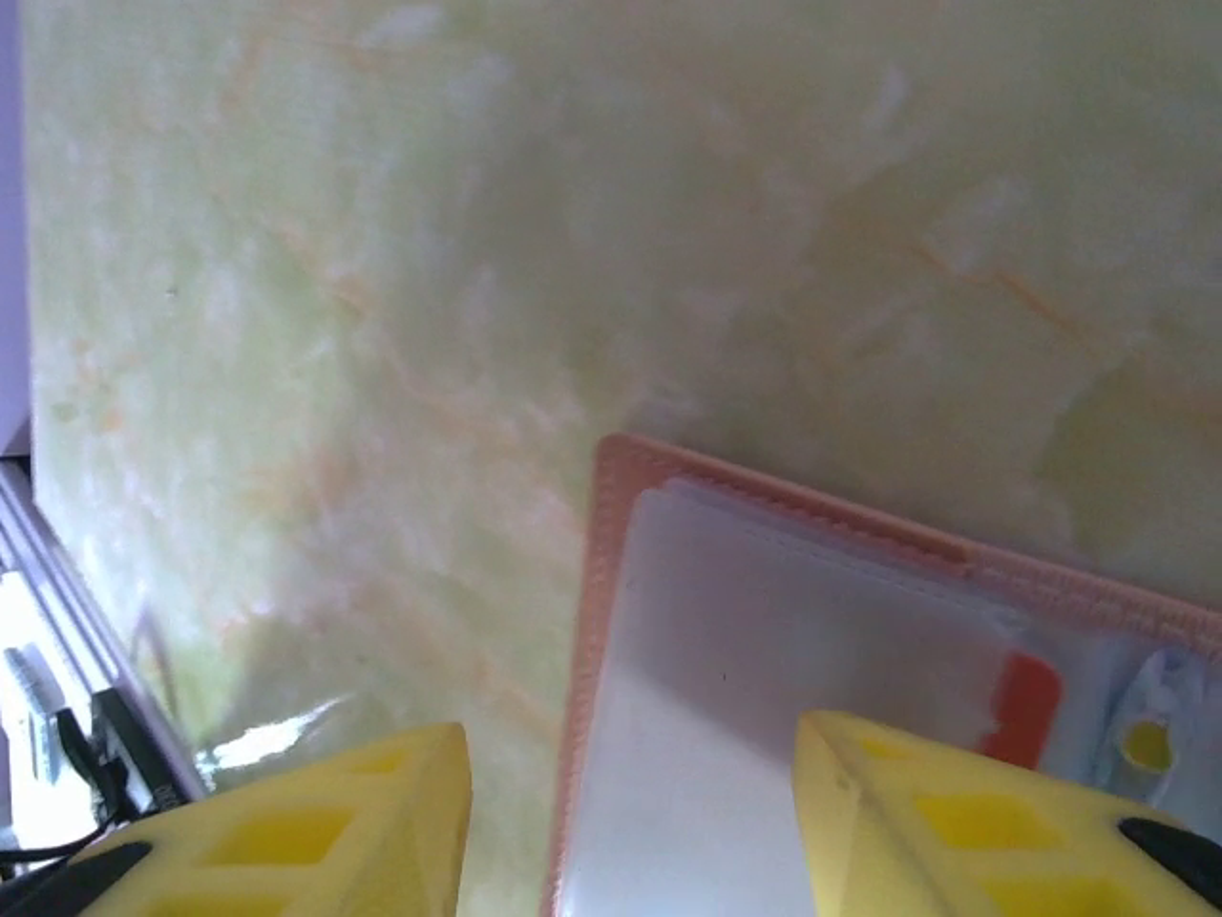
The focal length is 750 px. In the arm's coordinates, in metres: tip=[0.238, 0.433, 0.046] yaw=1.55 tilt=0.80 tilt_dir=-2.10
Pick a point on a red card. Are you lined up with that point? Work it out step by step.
Red card: pixel (1024, 703)
Where the gripper would land if it went straight down: (747, 686)
Error right in the image ≈ 0.038 m
Error up in the image ≈ 0.007 m (measured in the arm's xy plane; from this camera angle, the point appears below the landing spot)
Image right, in the arm's axes = (cos(yaw), sin(yaw)) = (cos(1.55), sin(1.55)) = (0.021, 1.000)
Image up, in the arm's axes = (-sin(yaw), cos(yaw)) = (-1.000, 0.021)
Move = error right · image right + error up · image up = 0.038 · (0.021, 1.000) + 0.007 · (-1.000, 0.021) = (-0.006, 0.038) m
Goal = tip + move = (0.238, 0.433) + (-0.006, 0.038) = (0.232, 0.471) m
Distance to move = √((-0.006)² + 0.038²) = 0.038 m
Lined up (within 0.02 m)? 0.038 ≥ 0.02, so no
